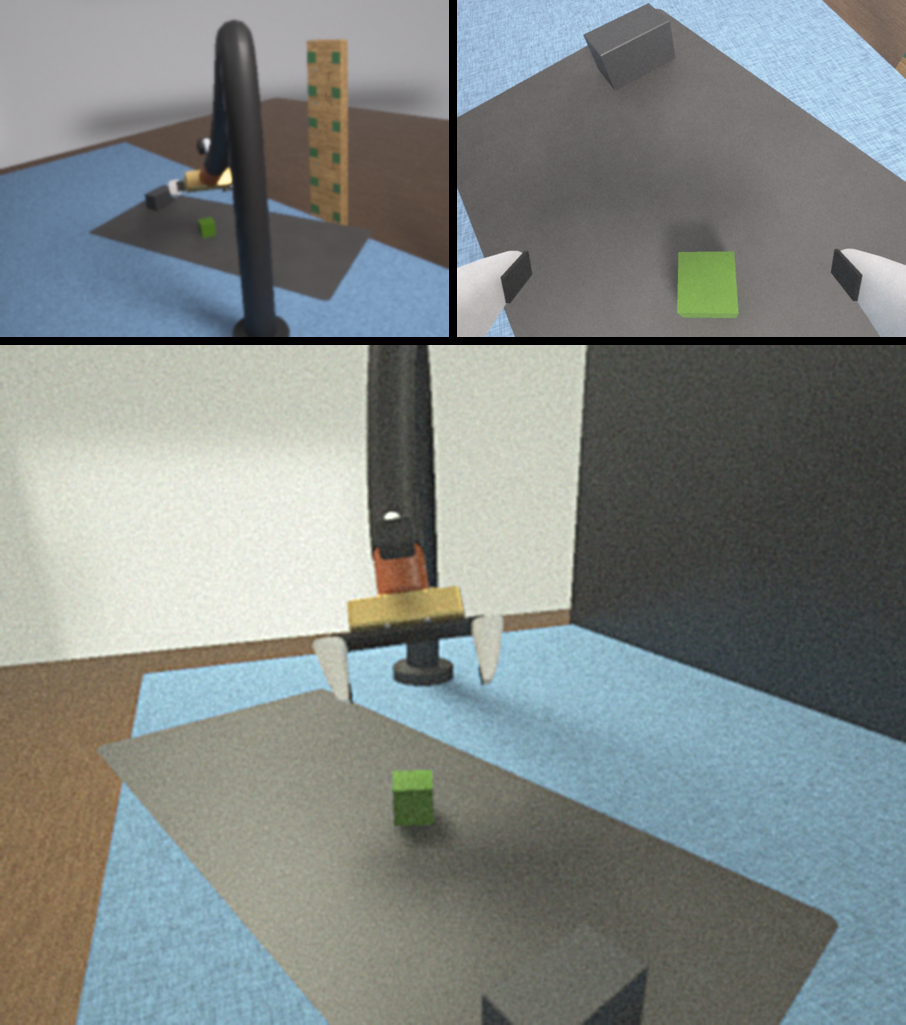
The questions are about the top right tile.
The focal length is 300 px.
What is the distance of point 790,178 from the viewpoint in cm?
23.4

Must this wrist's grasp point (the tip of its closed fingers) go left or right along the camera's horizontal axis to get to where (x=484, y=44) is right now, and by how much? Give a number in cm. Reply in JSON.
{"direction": "left", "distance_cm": 24.5}

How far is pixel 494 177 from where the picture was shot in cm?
26.7

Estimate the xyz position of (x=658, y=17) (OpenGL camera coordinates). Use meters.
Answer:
(-0.022, 0.144, -0.285)

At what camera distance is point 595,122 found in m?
0.286

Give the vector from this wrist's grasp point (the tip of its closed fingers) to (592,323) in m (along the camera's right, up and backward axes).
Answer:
(-0.059, -0.070, -0.093)

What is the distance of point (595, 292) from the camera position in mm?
207

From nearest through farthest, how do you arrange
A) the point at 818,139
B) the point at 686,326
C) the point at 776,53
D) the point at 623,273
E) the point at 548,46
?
the point at 686,326, the point at 623,273, the point at 818,139, the point at 776,53, the point at 548,46

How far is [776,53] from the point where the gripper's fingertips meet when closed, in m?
0.269

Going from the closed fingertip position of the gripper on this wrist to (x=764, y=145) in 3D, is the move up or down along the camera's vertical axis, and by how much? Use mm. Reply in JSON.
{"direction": "up", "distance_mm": 52}

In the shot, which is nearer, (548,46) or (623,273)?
(623,273)

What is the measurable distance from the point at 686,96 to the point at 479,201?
0.671 ft

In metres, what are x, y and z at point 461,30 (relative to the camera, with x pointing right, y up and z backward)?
(-0.288, 0.181, -0.393)

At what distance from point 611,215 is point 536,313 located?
8.2 cm

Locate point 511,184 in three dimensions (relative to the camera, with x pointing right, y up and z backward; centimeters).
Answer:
(-14.7, -1.4, -26.0)

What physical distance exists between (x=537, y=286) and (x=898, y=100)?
0.328 metres

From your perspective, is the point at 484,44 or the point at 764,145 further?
the point at 484,44

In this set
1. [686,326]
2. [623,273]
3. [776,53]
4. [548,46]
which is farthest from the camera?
[548,46]

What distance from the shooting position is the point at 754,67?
300mm

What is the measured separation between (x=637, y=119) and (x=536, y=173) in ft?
0.335

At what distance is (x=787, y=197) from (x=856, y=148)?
0.073m

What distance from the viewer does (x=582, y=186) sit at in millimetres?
252

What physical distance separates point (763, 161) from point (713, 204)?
2.17 inches

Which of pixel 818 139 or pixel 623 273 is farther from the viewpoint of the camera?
pixel 818 139

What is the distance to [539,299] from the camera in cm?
20.9

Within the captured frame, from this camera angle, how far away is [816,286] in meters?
0.194

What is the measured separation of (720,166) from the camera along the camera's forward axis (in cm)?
24.6
